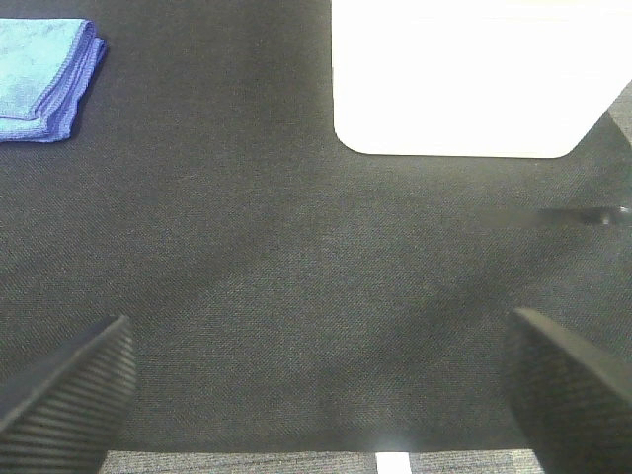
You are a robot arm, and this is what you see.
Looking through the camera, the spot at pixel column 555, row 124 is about 38.5 centimetres away.
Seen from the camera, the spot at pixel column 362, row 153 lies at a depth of 42.8 centimetres.
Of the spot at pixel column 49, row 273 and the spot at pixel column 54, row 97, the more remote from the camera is the spot at pixel column 54, row 97.
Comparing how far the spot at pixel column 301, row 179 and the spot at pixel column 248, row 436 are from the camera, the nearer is the spot at pixel column 248, row 436.
